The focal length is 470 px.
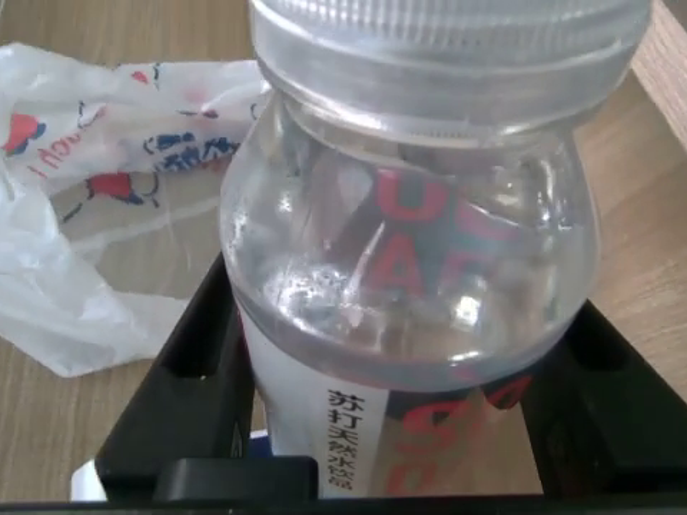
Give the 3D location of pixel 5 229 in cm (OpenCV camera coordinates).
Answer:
(-12.6, -1.0, 16.8)

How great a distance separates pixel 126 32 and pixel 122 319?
337mm

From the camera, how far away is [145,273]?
31.0cm

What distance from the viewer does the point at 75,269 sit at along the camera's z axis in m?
0.180

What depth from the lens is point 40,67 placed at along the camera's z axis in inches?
9.48

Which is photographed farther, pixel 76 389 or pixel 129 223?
pixel 129 223

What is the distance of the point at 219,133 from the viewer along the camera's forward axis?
366mm

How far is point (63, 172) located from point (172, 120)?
83 millimetres

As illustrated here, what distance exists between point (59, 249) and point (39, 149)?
0.463 feet

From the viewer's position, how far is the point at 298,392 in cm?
7.7

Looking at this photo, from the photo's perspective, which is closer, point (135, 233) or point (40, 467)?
point (40, 467)

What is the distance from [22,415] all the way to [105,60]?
0.295 m

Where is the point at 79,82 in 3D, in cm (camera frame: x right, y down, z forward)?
(-15.9, -10.6, 27.4)

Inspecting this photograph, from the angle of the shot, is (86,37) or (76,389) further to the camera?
(86,37)

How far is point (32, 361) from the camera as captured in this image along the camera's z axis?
0.843 feet

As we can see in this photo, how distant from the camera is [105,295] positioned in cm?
19.0

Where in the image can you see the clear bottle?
[414,272]

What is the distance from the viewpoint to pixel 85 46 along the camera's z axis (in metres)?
0.389
